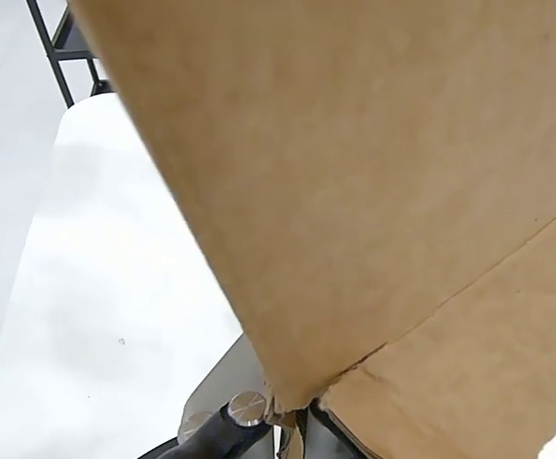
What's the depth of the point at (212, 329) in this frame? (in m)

0.305 m.

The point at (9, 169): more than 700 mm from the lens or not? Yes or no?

Yes.

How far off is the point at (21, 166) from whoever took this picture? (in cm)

136.1 cm.

